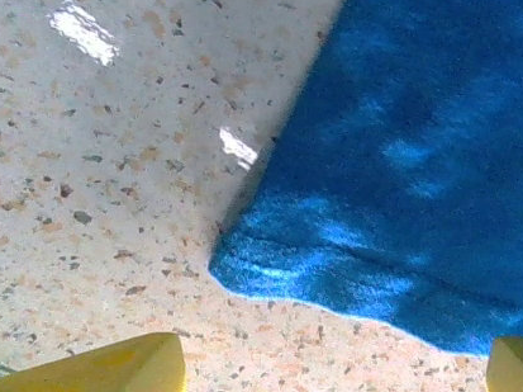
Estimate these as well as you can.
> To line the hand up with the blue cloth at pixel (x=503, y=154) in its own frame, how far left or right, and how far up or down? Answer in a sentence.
The in-plane displacement from the gripper axis to the blue cloth at pixel (x=503, y=154) amounts to 35 millimeters to the right and 30 millimeters up.
